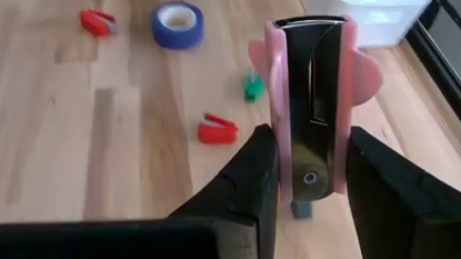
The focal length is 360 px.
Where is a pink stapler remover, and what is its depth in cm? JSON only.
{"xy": [322, 78], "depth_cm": 9.2}
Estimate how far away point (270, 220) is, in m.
0.079
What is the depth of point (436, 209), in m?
0.060
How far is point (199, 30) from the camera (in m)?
0.433
